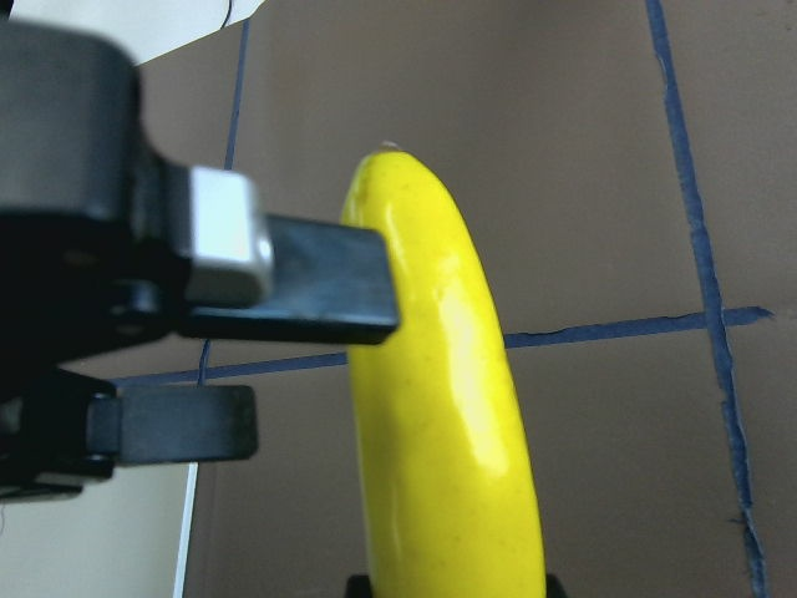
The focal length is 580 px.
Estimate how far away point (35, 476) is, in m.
0.142
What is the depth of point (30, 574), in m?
0.521
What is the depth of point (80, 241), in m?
0.064
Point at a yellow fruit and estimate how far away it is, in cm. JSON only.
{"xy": [452, 520], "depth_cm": 11.6}
